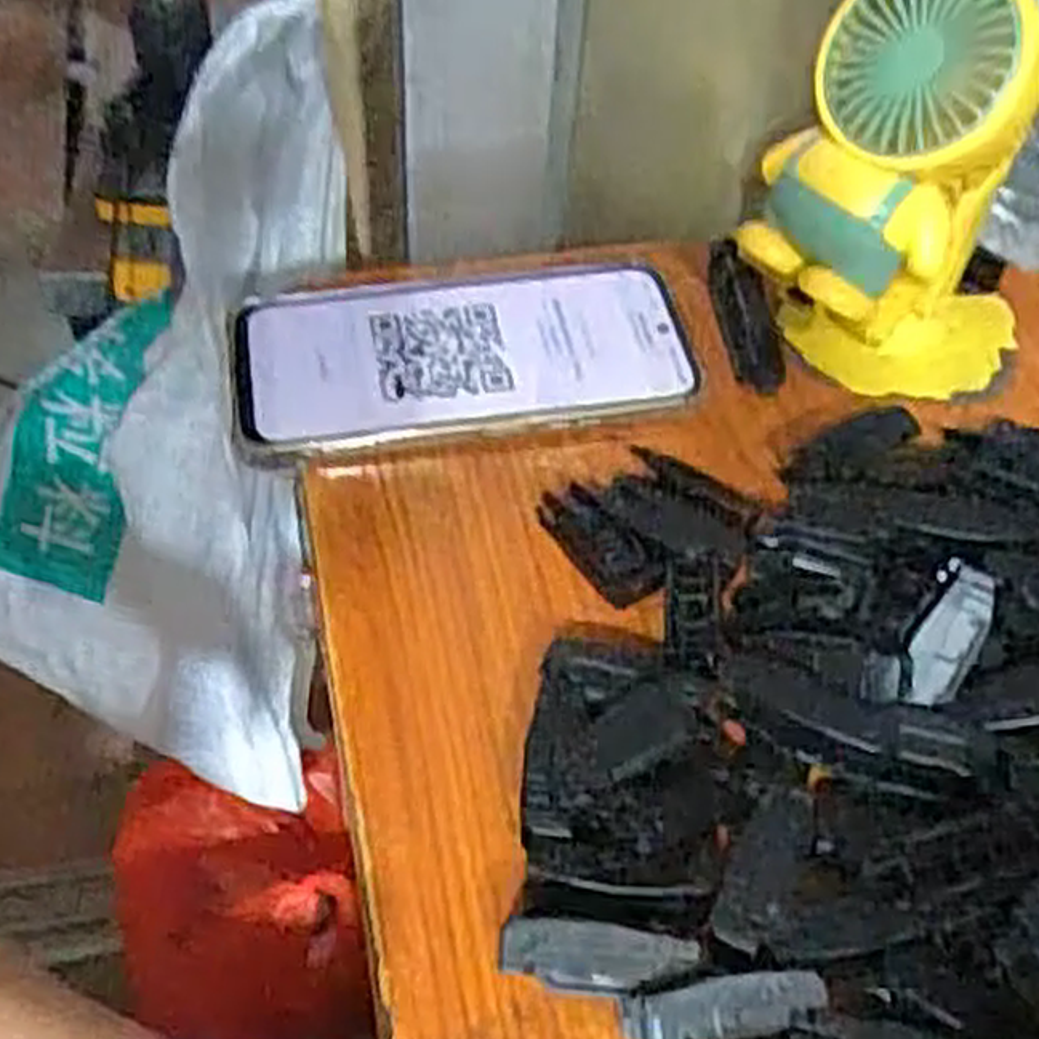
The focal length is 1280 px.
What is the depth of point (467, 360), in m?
0.463
